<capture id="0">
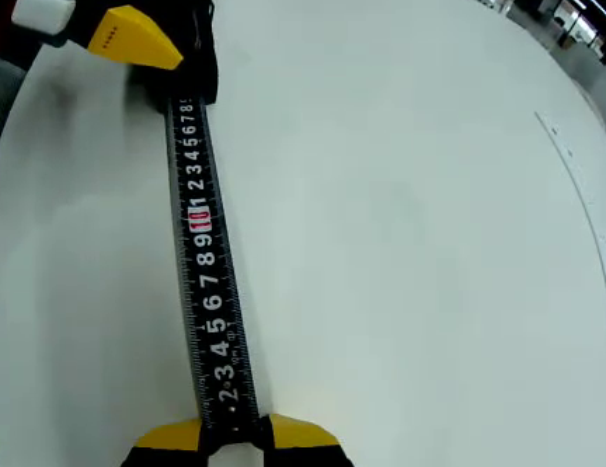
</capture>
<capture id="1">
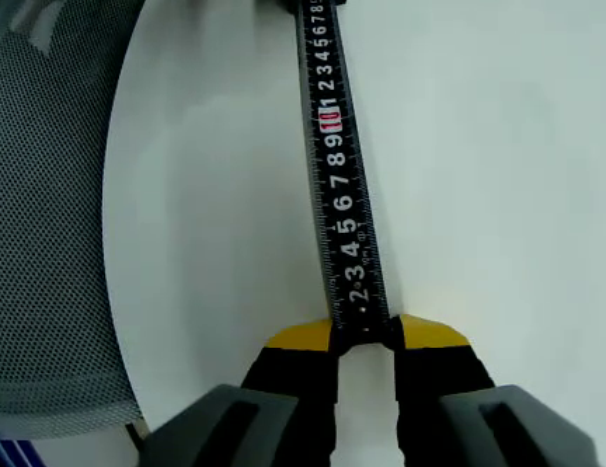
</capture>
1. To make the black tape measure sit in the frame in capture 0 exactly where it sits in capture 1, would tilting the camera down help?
yes
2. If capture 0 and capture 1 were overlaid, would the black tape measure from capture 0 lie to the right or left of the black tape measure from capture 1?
left
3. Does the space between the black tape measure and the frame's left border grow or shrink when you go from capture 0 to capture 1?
grow
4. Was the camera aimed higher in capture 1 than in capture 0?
no
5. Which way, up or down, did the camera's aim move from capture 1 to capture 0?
up
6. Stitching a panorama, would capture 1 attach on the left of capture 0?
yes
